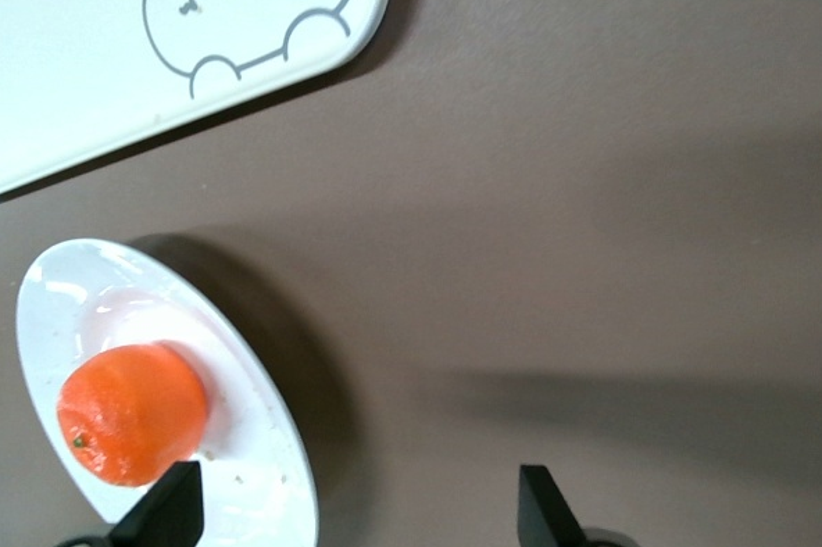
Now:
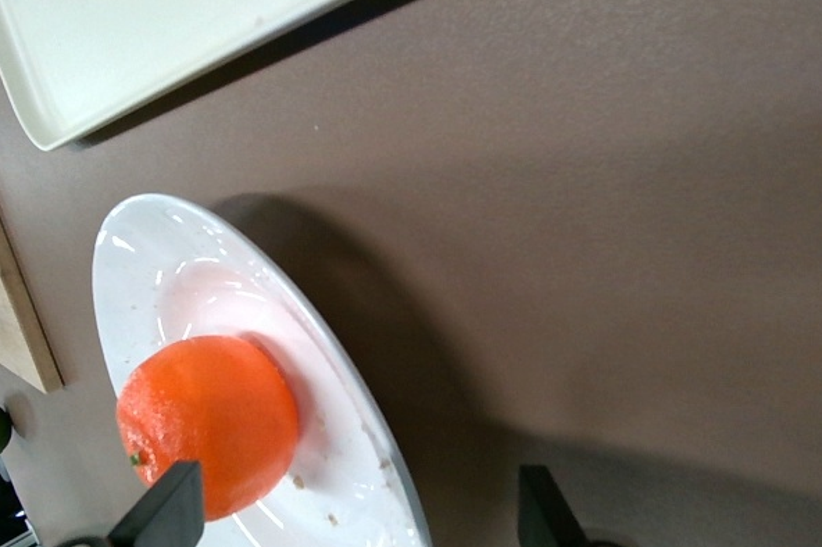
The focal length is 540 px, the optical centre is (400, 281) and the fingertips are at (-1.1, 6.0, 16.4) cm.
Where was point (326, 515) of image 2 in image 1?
[234, 476]
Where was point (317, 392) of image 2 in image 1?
[219, 377]
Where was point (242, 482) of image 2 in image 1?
[166, 448]
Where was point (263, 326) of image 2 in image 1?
[172, 334]
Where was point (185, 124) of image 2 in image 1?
[93, 185]
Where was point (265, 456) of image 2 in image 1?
[183, 428]
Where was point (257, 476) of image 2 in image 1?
[177, 444]
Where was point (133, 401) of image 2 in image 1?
[72, 398]
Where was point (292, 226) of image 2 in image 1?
[190, 256]
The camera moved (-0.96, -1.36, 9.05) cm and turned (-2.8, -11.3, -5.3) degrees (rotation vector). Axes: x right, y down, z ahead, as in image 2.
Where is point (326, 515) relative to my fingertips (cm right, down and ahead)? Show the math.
In image 1: (234, 476)
Lens distortion: small
Without the rotation = (234, 476) rotated by (2.8, 11.3, 5.3) degrees = (332, 429)
Parallax in y = 429 − 515 = -86 px
Pixels from centre = 429 − 281 = 148 px
Depth = (focal length × move down − pixels from centre × move ahead) / parallax = (540 × (-1.36) − 148 × 9.05) / (-86) = (-734.4 − 1339.4) / (-86) = -2073.8 / (-86) = 24.1 cm
Right of the camera ≈ -3.3 cm
Down from the camera ≈ 10.6 cm
From the fingertips = (right, down, depth) − fingertips = (-3.3, 10.6, 24.1) − (-1.1, 6.0, 16.4) = (-2.2, 4.6, 7.7) cm
Between the fingers? no
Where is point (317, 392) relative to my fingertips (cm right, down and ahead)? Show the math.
In image 1: (219, 377)
Lens distortion: small
Without the rotation = (219, 377) rotated by (2.8, 11.3, 5.3) degrees = (326, 335)
Parallax in y = 335 − 392 = -57 px
Pixels from centre = 335 − 281 = 54 px
Depth = (focal length × move down − pixels from centre × move ahead) / parallax = (540 × (-1.36) − 54 × 9.05) / (-57) = (-734.4 − 488.7) / (-57) = -1223.1 / (-57) = 21.5 cm
Right of the camera = (x − centre x) × depth / focal length = (317 − 400) × 21.5 / 540 = -3.3 cm
Down from the camera = (y − centre y) × depth / focal length = (392 − 281) × 21.5 / 540 = 4.4 cm
From the fingertips = (right, down, depth) − fingertips = (-3.3, 4.4, 21.5) − (-1.1, 6.0, 16.4) = (-2.2, -1.6, 5.1) cm
Between the fingers? no
